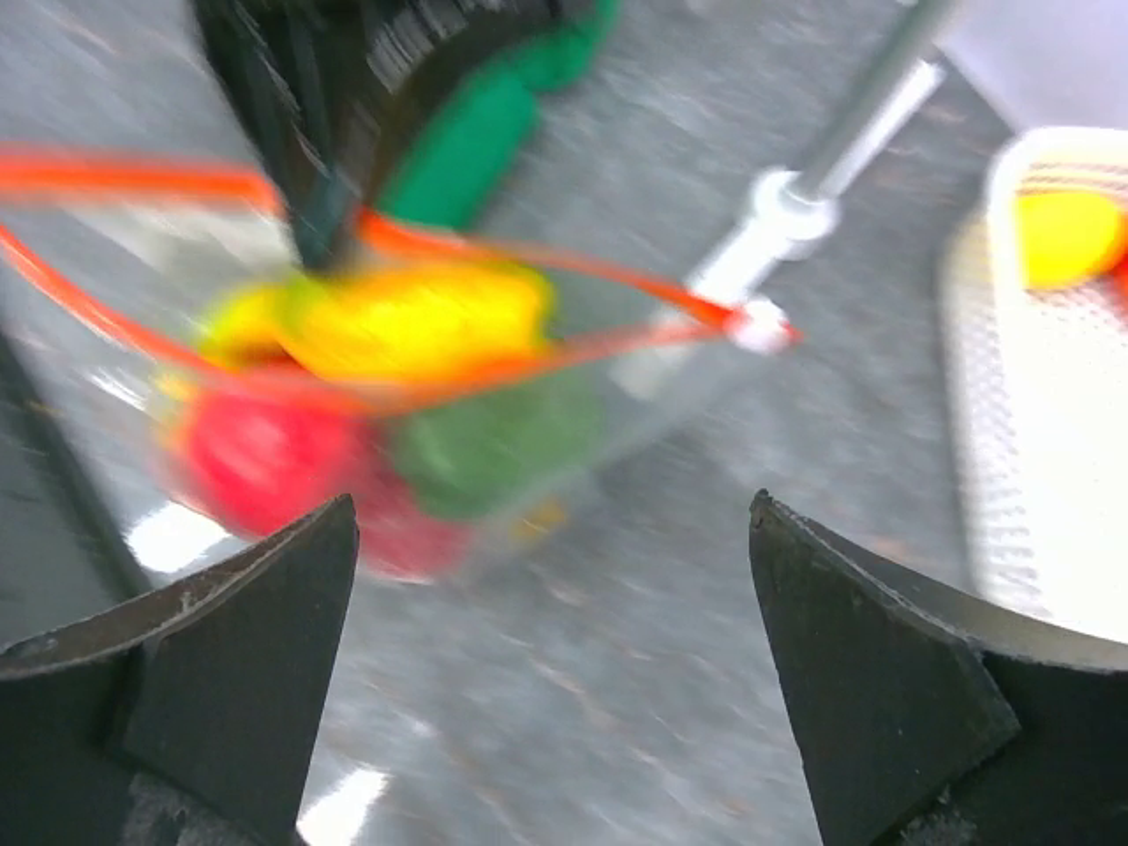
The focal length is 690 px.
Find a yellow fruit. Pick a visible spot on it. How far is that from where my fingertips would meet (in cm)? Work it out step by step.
Where the fingertips would meet: pixel (551, 521), depth ~ 14.9 cm
Yellow fruit: pixel (1070, 230), depth ~ 46.2 cm
Forward = object depth - fingertip depth = 46.2 - 14.9 = 31.3 cm
Right of the fingertips ~ 34.8 cm
Down from the fingertips ~ -15.3 cm
Straight-line distance = sqrt(forward**2 + right**2 + down**2) = sqrt(31.3**2 + 34.8**2 + (-15.3)**2) = 49.2 cm
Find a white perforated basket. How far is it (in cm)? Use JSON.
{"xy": [1012, 339], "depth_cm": 40.7}
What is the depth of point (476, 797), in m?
0.369
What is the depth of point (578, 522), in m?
0.418
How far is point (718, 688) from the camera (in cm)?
40.3
